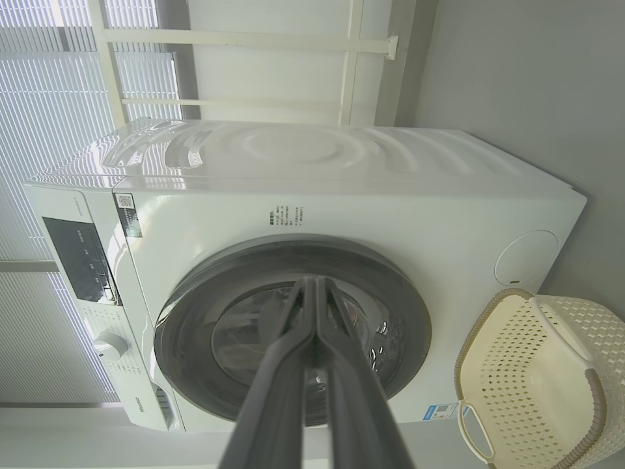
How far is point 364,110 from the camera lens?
1.17m

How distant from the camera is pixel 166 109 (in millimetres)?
1115

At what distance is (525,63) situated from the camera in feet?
1.97

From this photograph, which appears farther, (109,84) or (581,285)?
(109,84)

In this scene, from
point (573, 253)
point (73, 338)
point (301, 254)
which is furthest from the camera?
point (73, 338)

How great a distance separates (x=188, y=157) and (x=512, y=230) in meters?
0.51

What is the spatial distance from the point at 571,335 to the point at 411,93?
0.86m

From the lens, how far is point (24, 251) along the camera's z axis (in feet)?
4.56

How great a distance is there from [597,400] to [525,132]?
18.70 inches

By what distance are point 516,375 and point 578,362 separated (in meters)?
0.27

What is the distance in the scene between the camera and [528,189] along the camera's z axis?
0.48 meters

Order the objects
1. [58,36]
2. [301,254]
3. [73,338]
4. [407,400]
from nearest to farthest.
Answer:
[301,254] < [407,400] < [58,36] < [73,338]

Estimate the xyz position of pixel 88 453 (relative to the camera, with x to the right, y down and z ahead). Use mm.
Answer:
(-1287, 1259, 1746)

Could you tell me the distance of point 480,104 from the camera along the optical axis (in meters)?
0.74

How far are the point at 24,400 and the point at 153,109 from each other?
2.09 m

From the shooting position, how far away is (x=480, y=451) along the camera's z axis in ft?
1.68

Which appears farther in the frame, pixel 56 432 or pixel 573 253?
pixel 56 432

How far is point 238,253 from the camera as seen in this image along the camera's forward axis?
1.440 feet

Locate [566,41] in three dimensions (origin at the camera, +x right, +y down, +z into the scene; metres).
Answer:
(0.414, -0.316, 0.505)

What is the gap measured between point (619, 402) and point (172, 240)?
0.56 m

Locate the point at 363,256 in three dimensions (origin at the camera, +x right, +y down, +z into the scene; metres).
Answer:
(0.070, 0.031, 0.440)

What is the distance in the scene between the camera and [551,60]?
53.8 centimetres
